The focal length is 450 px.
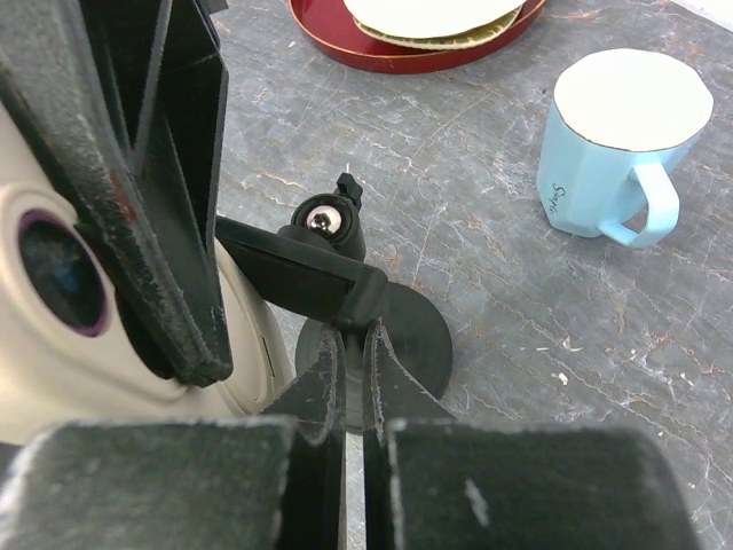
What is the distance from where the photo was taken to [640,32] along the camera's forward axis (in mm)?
434

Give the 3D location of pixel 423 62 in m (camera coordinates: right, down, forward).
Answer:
(0.058, -0.210, 0.438)

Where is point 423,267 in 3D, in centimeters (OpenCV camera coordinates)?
(4.6, -0.7, 35.4)

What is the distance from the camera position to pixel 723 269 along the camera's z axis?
31.5 cm

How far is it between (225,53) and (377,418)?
55.7 cm

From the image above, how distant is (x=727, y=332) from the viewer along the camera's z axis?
296 millimetres

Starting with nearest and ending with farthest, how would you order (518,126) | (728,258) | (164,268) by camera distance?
(164,268), (728,258), (518,126)

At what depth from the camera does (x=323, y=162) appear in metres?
0.421

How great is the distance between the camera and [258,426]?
34 millimetres

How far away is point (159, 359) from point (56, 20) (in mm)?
47

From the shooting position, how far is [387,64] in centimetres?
44.7

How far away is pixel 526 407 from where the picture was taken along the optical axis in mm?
294

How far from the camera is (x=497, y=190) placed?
37.6 centimetres

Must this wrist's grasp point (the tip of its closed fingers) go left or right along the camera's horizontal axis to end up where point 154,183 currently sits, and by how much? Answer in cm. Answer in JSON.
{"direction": "left", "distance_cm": 3.6}

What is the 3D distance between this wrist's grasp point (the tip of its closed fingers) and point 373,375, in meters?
0.048

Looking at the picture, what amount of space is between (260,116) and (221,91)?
38.4 cm

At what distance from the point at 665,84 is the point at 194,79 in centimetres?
27.5

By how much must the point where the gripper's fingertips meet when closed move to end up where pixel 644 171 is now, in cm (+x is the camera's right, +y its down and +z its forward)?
(15.7, -7.9, 9.7)

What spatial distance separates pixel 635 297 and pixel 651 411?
8.0 centimetres

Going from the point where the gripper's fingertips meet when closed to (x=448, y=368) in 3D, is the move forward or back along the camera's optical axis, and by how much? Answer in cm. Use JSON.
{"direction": "forward", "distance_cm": 15.5}

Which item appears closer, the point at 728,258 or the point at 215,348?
the point at 215,348

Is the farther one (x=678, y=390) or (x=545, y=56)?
(x=545, y=56)

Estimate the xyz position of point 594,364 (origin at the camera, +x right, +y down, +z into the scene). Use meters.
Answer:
(0.155, 0.060, 0.300)

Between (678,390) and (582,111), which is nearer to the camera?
(582,111)

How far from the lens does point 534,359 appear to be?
308mm

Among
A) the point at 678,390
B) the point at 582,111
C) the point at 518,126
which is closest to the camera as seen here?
the point at 582,111
